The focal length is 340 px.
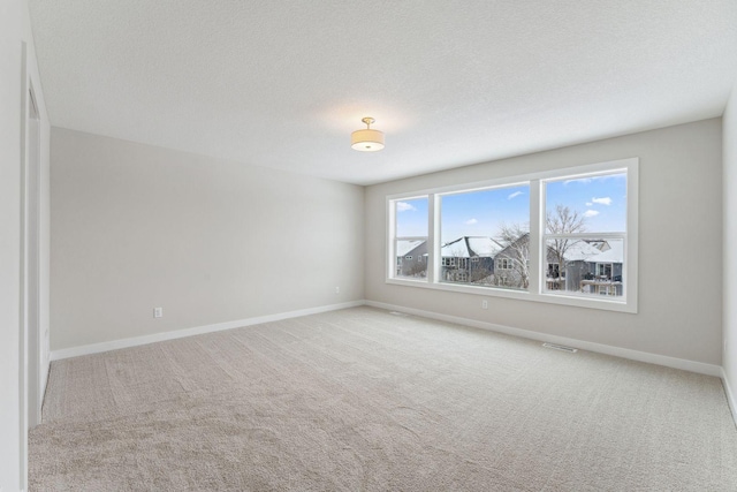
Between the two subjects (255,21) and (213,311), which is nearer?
(255,21)

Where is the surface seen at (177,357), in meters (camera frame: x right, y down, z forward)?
(-2.09, 1.23, 3.70)

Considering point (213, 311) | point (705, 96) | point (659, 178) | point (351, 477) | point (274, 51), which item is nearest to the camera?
point (351, 477)

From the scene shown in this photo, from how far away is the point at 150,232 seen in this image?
14.0 feet

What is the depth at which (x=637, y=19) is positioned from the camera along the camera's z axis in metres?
1.86

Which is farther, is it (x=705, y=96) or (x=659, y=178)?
(x=659, y=178)

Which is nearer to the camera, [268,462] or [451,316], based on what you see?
[268,462]

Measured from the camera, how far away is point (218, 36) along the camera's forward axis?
2.05m

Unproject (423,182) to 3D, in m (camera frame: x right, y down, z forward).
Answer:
(0.95, -1.11, 5.88)

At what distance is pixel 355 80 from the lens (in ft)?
8.41

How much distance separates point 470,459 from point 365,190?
551 centimetres

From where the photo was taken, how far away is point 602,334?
3.92m

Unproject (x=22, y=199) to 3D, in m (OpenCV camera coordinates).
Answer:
(-1.69, -0.23, 1.65)

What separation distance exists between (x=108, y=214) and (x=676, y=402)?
232 inches

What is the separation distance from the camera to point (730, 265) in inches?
109

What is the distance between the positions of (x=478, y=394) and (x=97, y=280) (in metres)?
4.26

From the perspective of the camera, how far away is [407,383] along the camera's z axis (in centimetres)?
308

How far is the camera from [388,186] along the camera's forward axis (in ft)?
21.2

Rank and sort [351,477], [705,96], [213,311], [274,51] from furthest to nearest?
[213,311] > [705,96] > [274,51] > [351,477]

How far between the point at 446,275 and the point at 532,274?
1516 millimetres

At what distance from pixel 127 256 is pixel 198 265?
828 mm

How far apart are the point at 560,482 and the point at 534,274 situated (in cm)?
308

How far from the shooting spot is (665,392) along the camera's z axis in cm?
289
